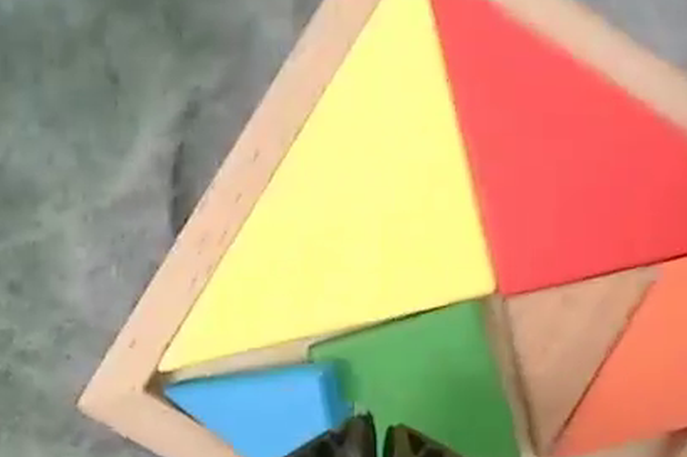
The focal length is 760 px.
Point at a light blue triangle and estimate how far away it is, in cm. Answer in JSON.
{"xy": [262, 410], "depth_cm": 15.5}
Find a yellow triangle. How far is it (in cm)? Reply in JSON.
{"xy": [361, 214], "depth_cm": 15.3}
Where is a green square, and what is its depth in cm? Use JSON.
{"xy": [430, 382], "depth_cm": 15.9}
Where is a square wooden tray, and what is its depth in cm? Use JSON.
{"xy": [257, 163], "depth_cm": 15.1}
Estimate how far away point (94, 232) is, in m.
0.161
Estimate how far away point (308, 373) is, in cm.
15.3
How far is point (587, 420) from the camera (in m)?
0.162
